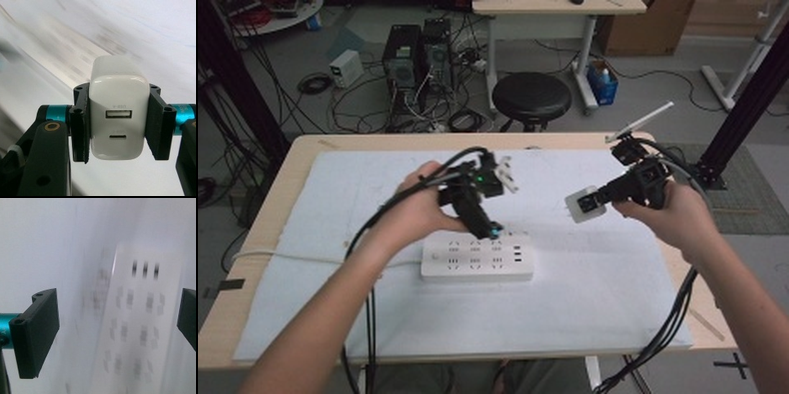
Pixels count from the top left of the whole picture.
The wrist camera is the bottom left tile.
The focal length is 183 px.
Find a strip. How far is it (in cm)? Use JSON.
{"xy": [135, 324], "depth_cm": 24.0}
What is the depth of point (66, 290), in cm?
30.3
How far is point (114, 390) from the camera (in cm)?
23.1
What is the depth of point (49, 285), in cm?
31.5
